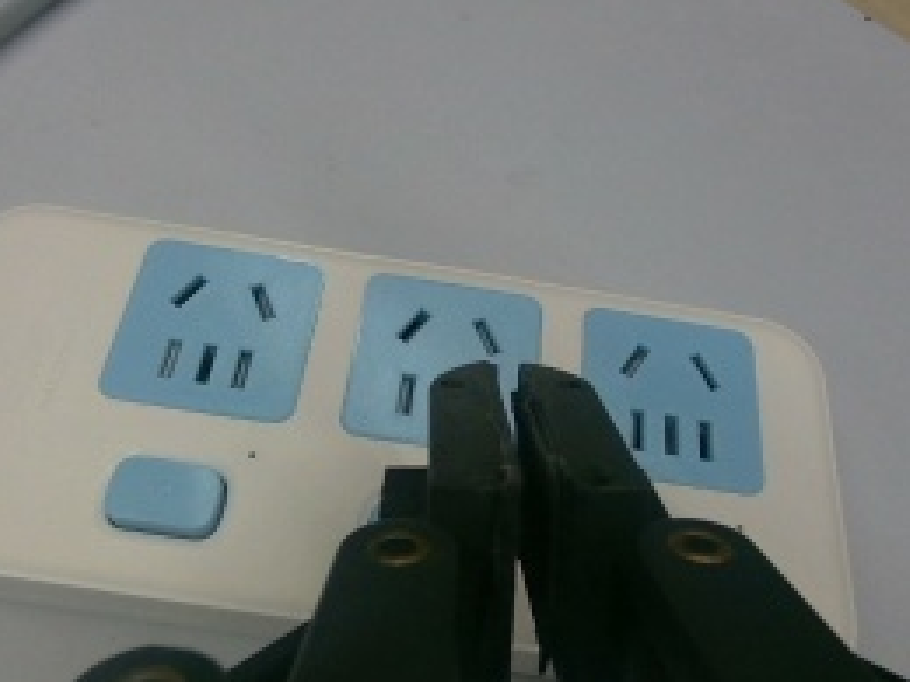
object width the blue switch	1 cm
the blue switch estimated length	2 cm
